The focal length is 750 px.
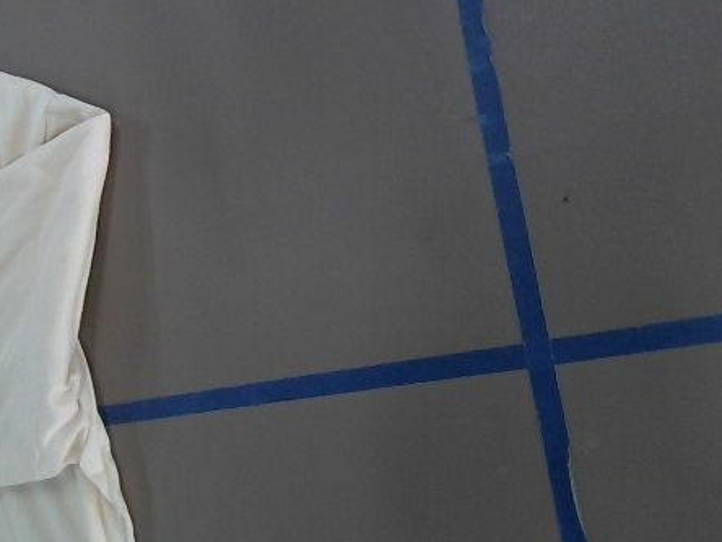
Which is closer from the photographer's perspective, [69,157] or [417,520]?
[417,520]

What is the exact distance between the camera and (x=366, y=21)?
313 mm

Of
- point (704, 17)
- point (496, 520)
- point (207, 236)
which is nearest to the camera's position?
point (704, 17)

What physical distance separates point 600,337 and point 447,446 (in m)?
0.074

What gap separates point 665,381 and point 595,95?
0.110 metres

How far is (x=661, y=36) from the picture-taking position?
0.285 meters

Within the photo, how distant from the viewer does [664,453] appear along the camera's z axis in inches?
11.43

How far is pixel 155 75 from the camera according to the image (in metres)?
0.341

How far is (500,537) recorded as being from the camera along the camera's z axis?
1.008 feet

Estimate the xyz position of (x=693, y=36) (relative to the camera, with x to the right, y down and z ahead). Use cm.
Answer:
(12.1, -8.6, 28.2)

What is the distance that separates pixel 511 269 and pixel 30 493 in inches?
9.83

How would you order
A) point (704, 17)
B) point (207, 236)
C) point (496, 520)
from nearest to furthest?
point (704, 17), point (496, 520), point (207, 236)

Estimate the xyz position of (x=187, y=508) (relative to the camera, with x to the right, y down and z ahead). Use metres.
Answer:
(-0.079, 0.109, 0.343)

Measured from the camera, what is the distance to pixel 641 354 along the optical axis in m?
0.291

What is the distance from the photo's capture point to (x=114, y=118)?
1.139ft

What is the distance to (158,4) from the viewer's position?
0.339 m

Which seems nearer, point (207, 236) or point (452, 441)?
point (452, 441)

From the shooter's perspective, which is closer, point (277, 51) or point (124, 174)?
point (277, 51)

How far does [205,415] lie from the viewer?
13.36 inches

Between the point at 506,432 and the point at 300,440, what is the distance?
0.087 metres

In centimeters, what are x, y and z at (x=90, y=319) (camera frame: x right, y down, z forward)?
(-13.0, 2.4, 35.5)

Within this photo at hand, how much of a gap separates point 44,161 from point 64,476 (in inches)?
5.77

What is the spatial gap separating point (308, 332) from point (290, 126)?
3.55 inches
